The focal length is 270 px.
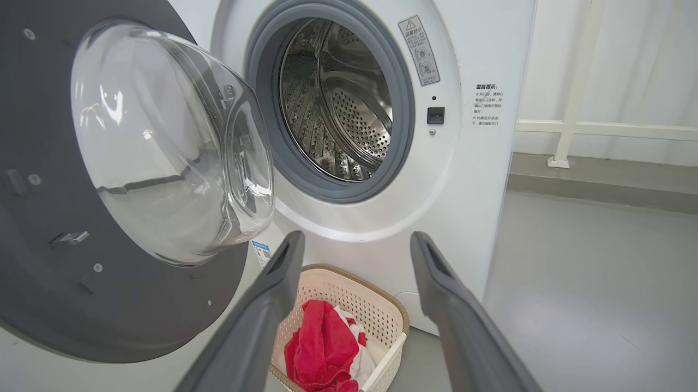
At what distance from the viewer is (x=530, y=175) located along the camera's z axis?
968mm

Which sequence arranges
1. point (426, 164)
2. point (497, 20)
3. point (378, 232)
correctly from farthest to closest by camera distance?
point (378, 232)
point (426, 164)
point (497, 20)

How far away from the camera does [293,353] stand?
1.709ft

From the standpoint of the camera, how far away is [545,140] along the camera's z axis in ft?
3.376

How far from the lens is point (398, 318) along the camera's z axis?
465 millimetres

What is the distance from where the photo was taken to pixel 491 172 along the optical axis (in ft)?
1.095

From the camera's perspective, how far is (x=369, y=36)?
1.125 feet

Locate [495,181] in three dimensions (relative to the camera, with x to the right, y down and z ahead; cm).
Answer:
(18.8, -1.4, 33.6)

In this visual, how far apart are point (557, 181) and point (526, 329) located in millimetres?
636

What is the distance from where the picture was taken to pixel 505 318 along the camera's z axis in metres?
0.567

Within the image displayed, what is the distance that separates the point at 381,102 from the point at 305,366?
0.610m

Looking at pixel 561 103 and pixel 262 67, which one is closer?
pixel 262 67

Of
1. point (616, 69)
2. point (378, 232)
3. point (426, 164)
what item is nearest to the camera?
point (426, 164)

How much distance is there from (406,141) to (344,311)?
1.343 ft

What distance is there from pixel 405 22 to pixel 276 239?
525 millimetres

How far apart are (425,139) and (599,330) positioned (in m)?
0.554

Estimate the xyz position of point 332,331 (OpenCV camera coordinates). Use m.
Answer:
(-0.025, 0.253, 0.482)

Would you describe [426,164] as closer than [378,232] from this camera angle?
Yes

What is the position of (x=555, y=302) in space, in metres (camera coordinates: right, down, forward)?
(0.472, 0.250, 0.587)

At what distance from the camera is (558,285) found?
2.061 ft

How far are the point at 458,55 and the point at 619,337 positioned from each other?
63.8 cm

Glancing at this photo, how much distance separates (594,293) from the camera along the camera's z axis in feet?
1.951
